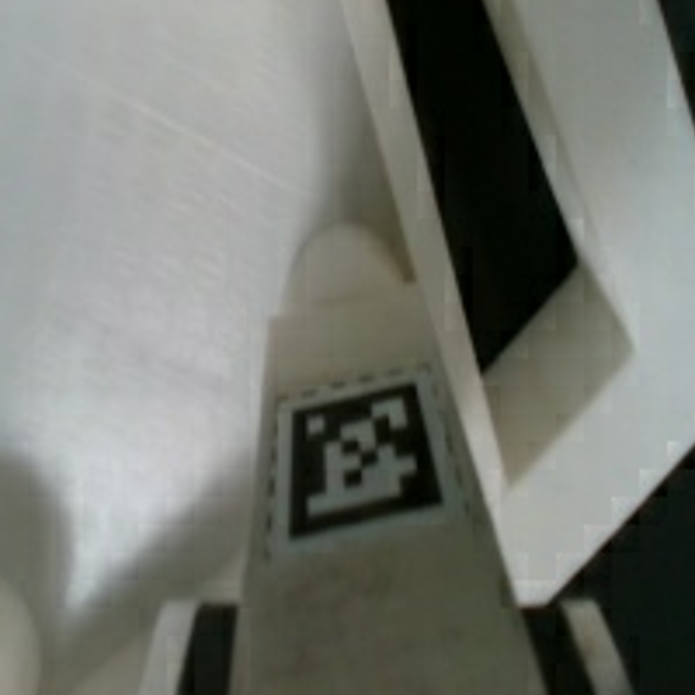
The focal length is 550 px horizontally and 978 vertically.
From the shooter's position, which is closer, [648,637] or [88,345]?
[88,345]

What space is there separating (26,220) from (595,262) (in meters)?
0.127

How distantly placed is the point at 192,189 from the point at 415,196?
0.053m

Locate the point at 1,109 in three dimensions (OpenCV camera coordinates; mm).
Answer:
(-78, -30, 123)

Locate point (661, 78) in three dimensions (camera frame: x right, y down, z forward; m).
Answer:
(0.057, -0.027, 0.101)

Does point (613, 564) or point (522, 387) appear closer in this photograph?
point (522, 387)

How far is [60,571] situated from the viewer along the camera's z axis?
13.6 cm

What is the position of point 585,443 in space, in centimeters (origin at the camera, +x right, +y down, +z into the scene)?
(5.1, 1.1, 11.8)

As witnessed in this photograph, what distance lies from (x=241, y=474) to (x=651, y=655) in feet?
0.416

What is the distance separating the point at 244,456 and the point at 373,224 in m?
0.045

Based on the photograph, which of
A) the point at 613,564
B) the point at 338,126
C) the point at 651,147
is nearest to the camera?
the point at 651,147

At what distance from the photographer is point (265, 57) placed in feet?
0.398

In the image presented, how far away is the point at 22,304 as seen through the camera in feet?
0.436

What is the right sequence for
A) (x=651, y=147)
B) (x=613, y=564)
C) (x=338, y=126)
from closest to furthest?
(x=651, y=147) → (x=338, y=126) → (x=613, y=564)

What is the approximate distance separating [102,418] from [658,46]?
0.132 m

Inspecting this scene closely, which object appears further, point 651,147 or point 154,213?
point 154,213

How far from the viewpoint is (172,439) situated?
142 mm

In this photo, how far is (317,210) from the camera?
12.8 cm

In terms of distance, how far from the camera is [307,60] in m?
0.122

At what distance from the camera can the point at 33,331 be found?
135mm

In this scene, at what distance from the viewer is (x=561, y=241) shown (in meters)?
0.130

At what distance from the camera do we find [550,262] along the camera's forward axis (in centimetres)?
13.2

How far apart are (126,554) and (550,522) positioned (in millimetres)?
102
